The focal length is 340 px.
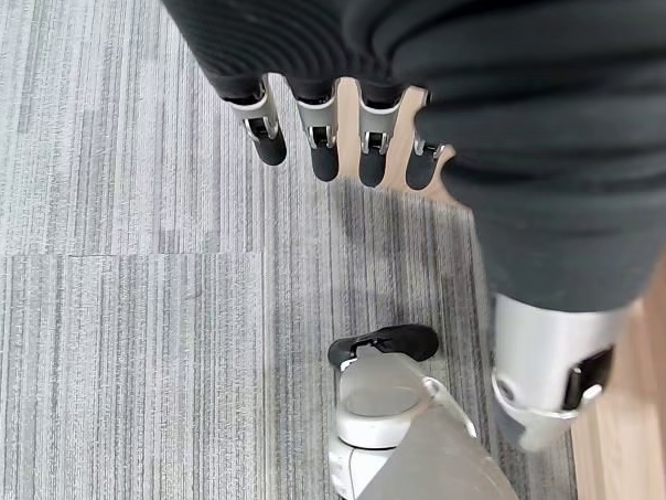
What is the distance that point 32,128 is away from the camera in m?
0.637

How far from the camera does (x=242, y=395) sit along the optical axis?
0.568m

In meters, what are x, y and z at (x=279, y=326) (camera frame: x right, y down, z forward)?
(-0.091, 0.130, 0.588)

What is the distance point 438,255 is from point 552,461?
401 millimetres

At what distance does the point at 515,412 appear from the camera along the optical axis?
8.4 centimetres

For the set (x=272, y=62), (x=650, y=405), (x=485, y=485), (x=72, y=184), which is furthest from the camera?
(x=72, y=184)

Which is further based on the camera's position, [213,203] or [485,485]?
[213,203]

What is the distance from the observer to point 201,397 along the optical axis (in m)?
0.565

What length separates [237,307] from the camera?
0.592m

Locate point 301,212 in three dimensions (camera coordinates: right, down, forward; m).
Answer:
(-0.056, -0.067, 0.623)

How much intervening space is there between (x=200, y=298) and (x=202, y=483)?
11.50 inches

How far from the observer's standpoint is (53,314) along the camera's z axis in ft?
1.908

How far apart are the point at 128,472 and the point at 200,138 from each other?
1.849ft

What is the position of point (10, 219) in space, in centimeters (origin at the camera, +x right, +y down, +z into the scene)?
(-54.2, -5.1, 60.7)

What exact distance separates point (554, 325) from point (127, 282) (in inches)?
25.82

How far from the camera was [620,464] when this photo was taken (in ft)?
1.666

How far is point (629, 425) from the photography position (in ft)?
1.695

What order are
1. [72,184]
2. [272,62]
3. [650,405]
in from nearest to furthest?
[272,62]
[650,405]
[72,184]

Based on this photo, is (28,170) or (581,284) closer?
(581,284)

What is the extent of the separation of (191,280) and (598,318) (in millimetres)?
610

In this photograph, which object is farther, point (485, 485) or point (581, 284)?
point (485, 485)

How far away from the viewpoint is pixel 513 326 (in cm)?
7.4

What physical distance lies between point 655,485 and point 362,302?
540mm
